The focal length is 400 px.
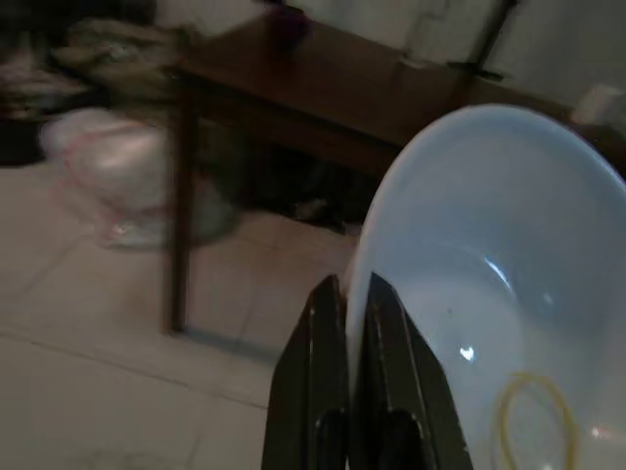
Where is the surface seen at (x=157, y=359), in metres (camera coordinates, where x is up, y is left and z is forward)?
(-0.297, 0.375, 0.940)

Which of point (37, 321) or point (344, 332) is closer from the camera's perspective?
point (344, 332)

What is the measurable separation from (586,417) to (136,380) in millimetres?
946

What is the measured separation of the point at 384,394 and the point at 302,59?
858 millimetres

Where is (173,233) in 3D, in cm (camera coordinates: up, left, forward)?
(0.1, 28.5, 79.5)

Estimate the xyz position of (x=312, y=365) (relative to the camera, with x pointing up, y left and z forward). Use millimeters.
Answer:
(-23, 1, 70)

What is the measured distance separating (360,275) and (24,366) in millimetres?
1041

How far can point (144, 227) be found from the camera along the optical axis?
114.5cm

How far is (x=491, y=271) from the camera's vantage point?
0.484 feet

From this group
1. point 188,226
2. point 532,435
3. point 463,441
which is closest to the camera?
point 463,441

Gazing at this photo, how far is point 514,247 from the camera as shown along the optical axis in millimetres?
148

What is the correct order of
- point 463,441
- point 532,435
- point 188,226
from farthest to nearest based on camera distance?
point 188,226 > point 532,435 > point 463,441

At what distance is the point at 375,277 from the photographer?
0.286 feet

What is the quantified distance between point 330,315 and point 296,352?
10mm

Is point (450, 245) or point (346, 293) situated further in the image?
point (450, 245)

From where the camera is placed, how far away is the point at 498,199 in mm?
140

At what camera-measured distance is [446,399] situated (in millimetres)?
69

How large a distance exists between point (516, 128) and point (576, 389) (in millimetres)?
95

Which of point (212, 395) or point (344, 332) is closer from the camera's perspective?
point (344, 332)

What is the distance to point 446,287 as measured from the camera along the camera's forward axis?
0.14m

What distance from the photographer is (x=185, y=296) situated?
0.93m

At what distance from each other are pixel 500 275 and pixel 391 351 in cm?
9.4

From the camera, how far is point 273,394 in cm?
7.0
